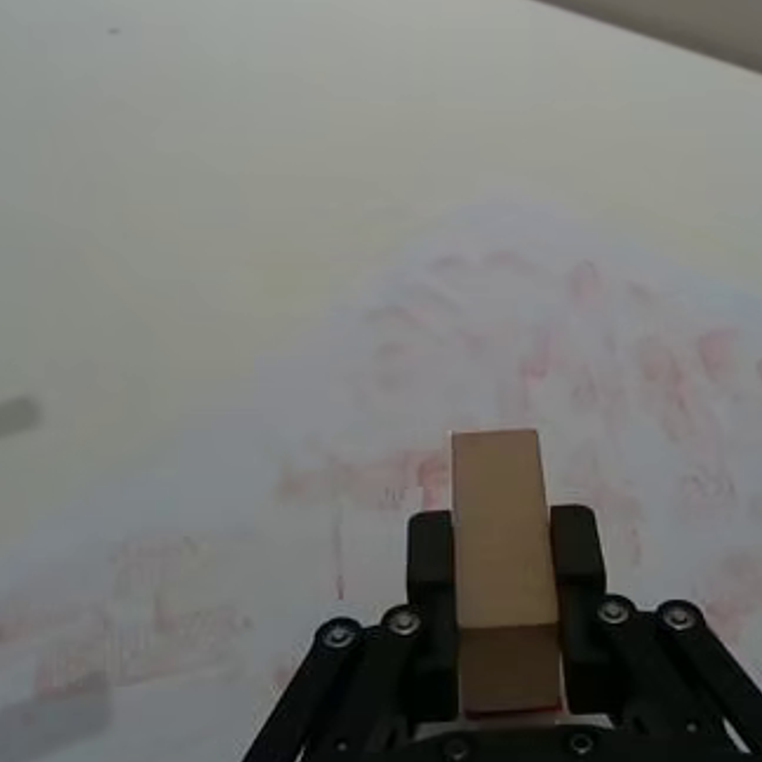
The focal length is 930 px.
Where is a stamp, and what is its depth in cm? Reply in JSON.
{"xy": [502, 563], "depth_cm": 16.0}
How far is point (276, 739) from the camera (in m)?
0.123
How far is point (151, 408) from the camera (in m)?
0.234
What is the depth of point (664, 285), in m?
0.284
